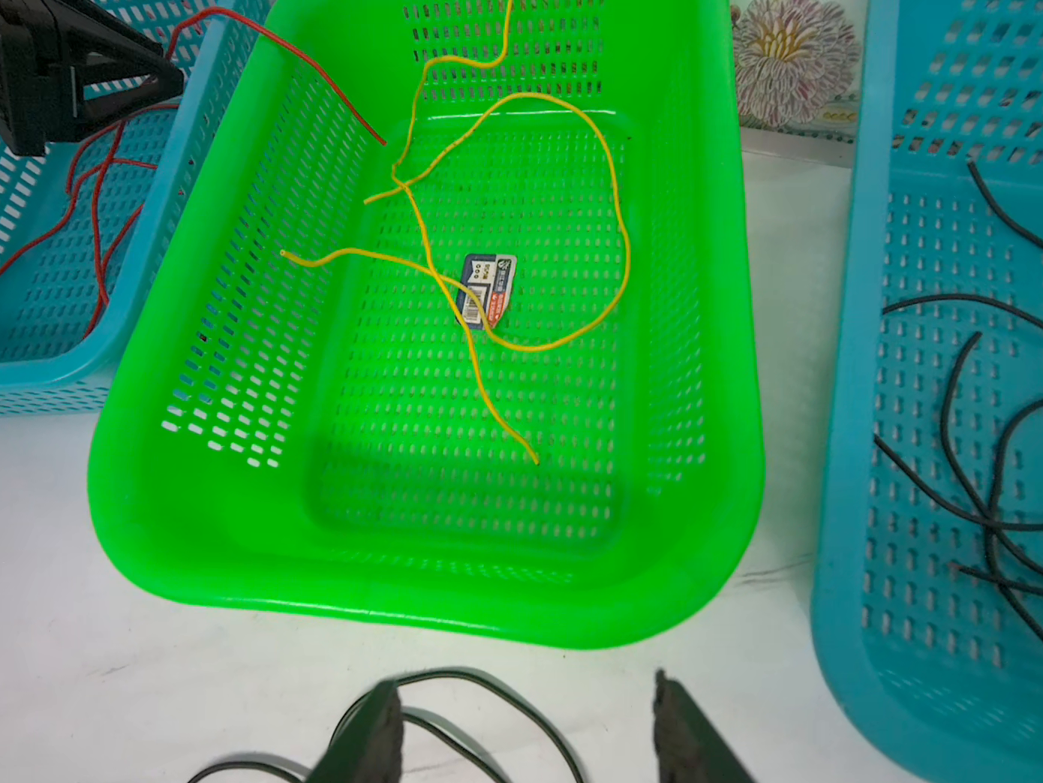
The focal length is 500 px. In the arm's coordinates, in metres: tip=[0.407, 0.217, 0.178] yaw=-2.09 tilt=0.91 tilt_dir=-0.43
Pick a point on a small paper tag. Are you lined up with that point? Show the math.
Small paper tag: pixel (490, 270)
Where the gripper would land if lowered vertically: (567, 698)
Offset right in the picture ~ -0.042 m
Offset up in the picture ~ 0.231 m
Picture right, in the arm's axes = (cos(yaw), sin(yaw)) = (cos(-2.09), sin(-2.09)) = (-0.496, -0.868)
Picture up, in the arm's axes = (-sin(yaw), cos(yaw)) = (0.868, -0.496)
Move = offset right * picture right + offset up * picture up = -0.042 * (-0.496, -0.868) + 0.231 * (0.868, -0.496) = (0.221, -0.078) m
Target = tip + move = (0.407, 0.217) + (0.221, -0.078) = (0.628, 0.139) m
Distance to move = sqrt(0.221**2 + (-0.078)**2) = 0.234 m
Lined up (within 0.02 m)? 0.234 >= 0.02, so no
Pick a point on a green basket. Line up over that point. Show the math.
Green basket: pixel (310, 474)
Where the gripper would land if lowered vertically: (567, 698)
Offset right in the picture ~ -0.144 m
Offset up in the picture ~ 0.107 m
Picture right, in the arm's axes = (cos(yaw), sin(yaw)) = (cos(-2.09), sin(-2.09)) = (-0.496, -0.868)
Picture up, in the arm's axes = (-sin(yaw), cos(yaw)) = (0.868, -0.496)
Move = offset right * picture right + offset up * picture up = -0.144 * (-0.496, -0.868) + 0.107 * (0.868, -0.496) = (0.164, 0.072) m
Target = tip + move = (0.407, 0.217) + (0.164, 0.072) = (0.571, 0.289) m
Distance to move = sqrt(0.164**2 + 0.072**2) = 0.179 m
Lined up before the move (within 0.02 m)? 0.179 >= 0.02, so no
